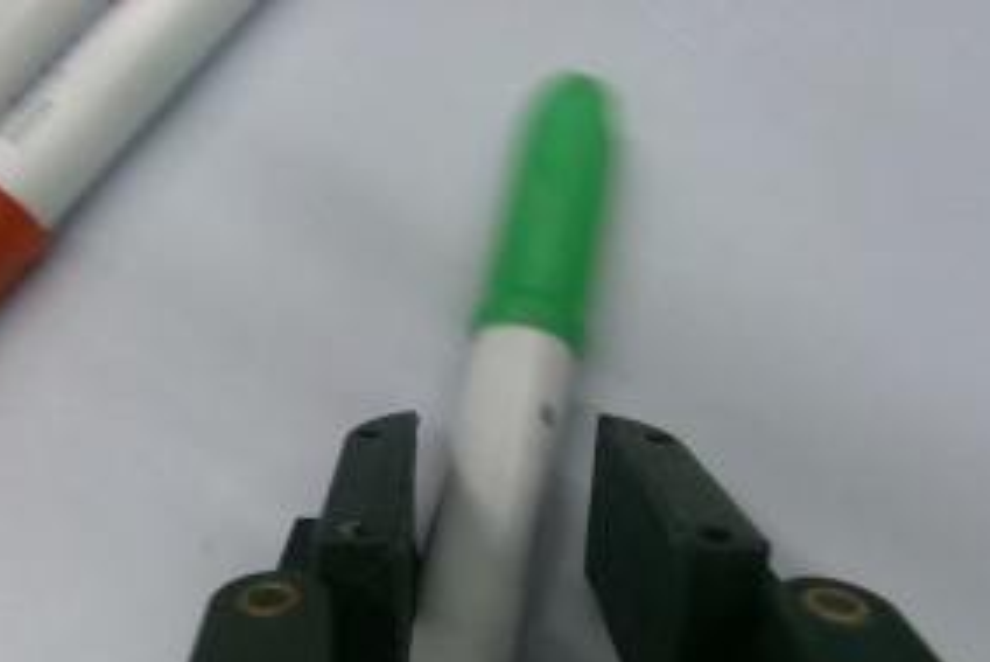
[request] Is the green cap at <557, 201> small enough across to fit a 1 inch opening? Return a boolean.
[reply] true
